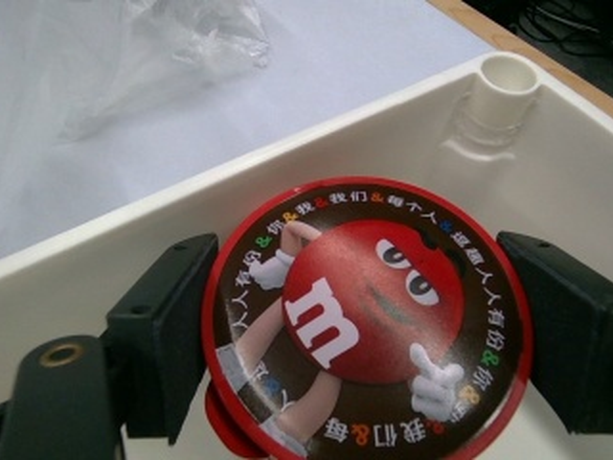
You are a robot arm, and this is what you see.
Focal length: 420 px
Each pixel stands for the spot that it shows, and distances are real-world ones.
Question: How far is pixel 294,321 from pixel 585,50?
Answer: 1.748 m.

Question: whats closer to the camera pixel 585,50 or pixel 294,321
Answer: Pixel 294,321.

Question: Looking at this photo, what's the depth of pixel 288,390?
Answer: 0.065 m.

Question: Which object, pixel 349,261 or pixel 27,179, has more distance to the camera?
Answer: Pixel 27,179.

